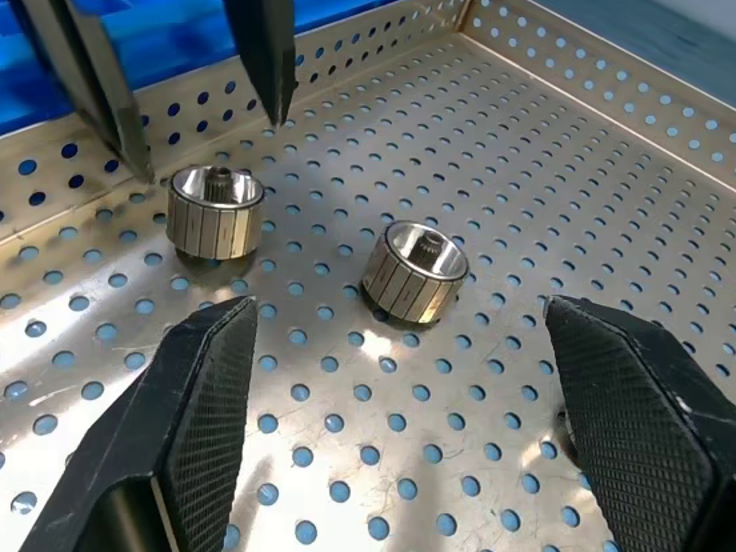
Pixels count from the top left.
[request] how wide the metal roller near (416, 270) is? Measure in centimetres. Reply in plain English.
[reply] 3.3 cm
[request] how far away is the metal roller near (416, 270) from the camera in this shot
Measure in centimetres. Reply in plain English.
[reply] Approximately 18.1 cm.
